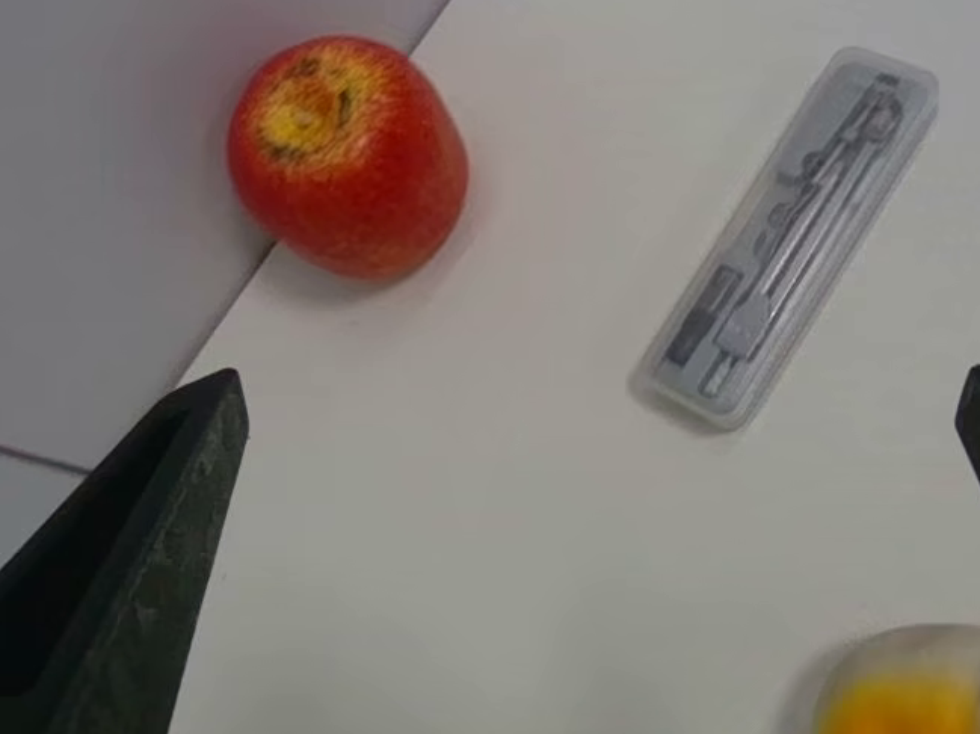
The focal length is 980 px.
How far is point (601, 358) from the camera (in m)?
0.331
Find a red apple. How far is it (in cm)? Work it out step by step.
Pixel: (343, 138)
Edges: (260, 68), (439, 246)
Span in the image = √((439 - 260)² + (246 - 68)²) = 252 px
Actual span ≈ 8.3 cm
Depth = focal length · actual span / span in the image = 980 · 8.3 / 252 = 32.3 cm
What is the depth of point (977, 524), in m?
0.273
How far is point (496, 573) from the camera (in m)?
0.325
